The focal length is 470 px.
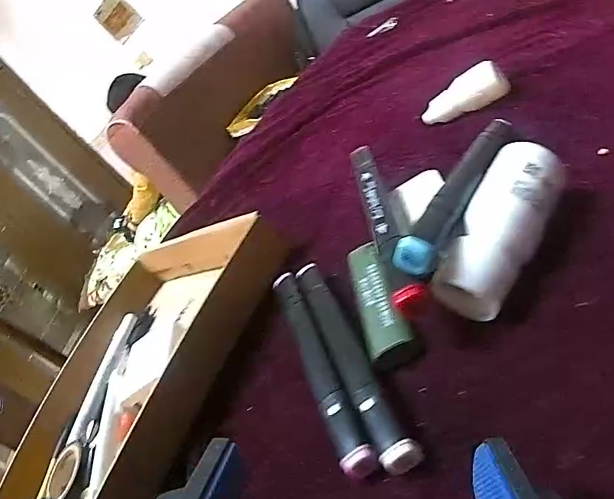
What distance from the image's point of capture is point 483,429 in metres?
0.15

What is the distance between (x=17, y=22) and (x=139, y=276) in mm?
3235

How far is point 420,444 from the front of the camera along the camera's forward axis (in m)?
0.16

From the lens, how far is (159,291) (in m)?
0.45

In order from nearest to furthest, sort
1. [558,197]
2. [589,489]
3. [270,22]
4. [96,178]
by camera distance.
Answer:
[589,489] < [558,197] < [270,22] < [96,178]

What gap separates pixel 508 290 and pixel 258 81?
5.589 ft

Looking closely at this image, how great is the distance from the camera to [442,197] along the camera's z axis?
0.19 meters

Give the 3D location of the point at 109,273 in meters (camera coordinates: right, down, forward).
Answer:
(-1.036, 0.096, 2.311)

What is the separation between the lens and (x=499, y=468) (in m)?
0.09

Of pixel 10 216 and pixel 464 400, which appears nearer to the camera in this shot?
pixel 464 400

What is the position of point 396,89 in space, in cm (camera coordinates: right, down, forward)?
(8.2, -15.6, 42.9)

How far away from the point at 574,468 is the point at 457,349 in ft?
0.24

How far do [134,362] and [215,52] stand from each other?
1.53 meters

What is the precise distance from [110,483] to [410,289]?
18.0 cm

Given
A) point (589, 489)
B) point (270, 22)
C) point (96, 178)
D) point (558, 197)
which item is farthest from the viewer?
point (96, 178)

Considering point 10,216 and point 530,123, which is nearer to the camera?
point 530,123

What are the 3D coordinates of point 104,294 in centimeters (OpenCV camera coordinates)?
(-112.7, 21.7, 242.7)

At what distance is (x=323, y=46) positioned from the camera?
167.1 centimetres

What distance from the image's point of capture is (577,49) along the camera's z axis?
0.930 feet

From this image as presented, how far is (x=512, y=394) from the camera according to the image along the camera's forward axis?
0.489 ft

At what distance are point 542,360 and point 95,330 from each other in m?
0.39

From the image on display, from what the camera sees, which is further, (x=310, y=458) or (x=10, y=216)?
(x=10, y=216)

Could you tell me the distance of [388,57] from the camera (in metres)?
0.51
